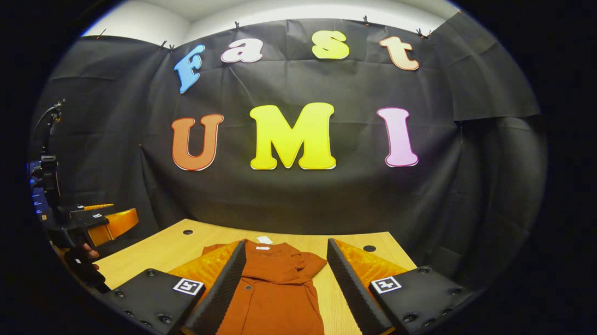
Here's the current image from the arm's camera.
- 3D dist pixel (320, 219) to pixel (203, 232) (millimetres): 571
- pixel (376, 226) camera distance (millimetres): 758
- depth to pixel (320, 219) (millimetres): 775
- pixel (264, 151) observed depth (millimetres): 772
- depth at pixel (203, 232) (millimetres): 713
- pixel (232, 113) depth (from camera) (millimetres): 772
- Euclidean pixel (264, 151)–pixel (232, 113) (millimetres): 277
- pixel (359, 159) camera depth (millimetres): 737
